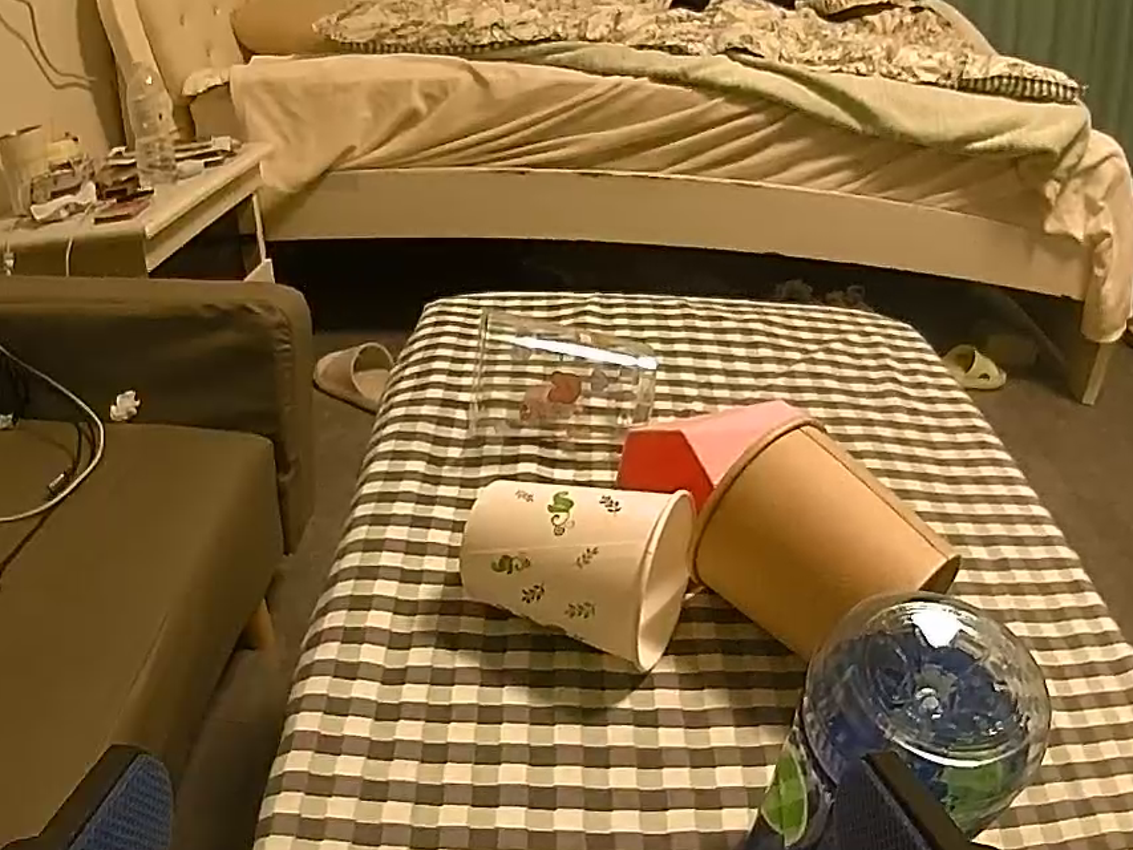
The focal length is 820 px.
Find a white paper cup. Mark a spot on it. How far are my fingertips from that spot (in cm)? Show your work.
Where the fingertips would meet: at (498, 737), depth ≈ 13.1 cm
White paper cup: at (579, 558), depth ≈ 30.6 cm
Ahead = object depth - fingertip depth = 30.6 - 13.1 = 17.5 cm
Right of the fingertips ≈ 3.0 cm
Down from the fingertips ≈ -2.2 cm
Total distance = sqrt(ahead^2 + right^2 + down^2) = sqrt(17.5^2 + 3.0^2 + (-2.2)^2) = 17.9 cm
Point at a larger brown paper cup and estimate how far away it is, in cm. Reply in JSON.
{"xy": [800, 534], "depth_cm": 29.8}
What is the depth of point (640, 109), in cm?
133.5
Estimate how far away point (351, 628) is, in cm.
35.0
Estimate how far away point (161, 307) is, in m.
0.84
